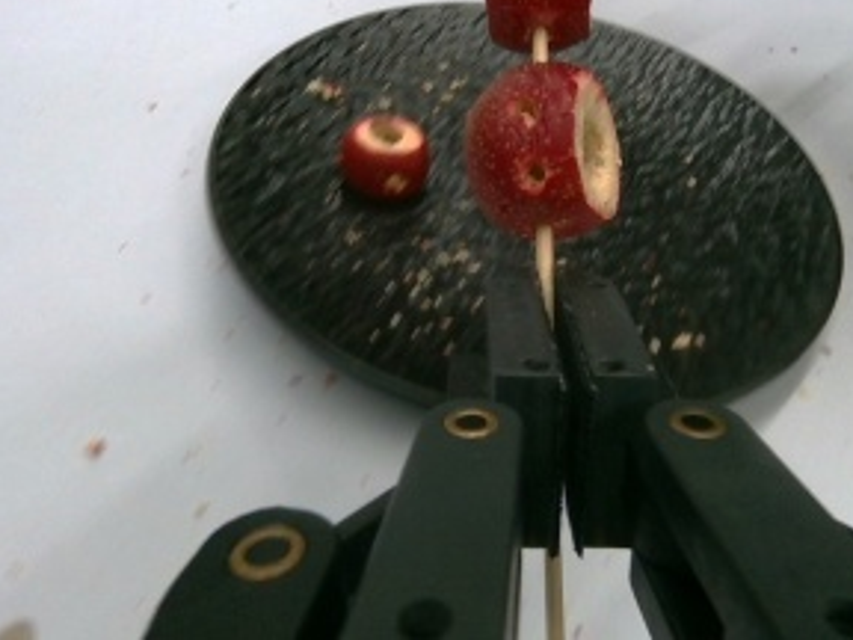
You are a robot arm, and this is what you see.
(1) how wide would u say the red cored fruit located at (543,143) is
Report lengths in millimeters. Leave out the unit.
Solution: 21
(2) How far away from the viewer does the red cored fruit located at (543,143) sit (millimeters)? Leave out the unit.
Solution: 82
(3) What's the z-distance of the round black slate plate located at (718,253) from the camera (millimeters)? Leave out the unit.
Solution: 210
